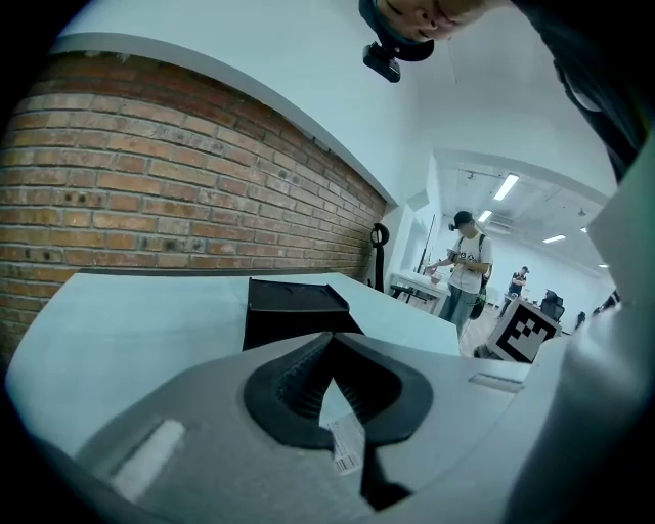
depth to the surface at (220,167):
43 centimetres
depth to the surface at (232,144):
42 centimetres
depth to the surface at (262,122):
46 centimetres
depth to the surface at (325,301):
39 centimetres
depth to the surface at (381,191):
113 centimetres
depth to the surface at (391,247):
139 centimetres
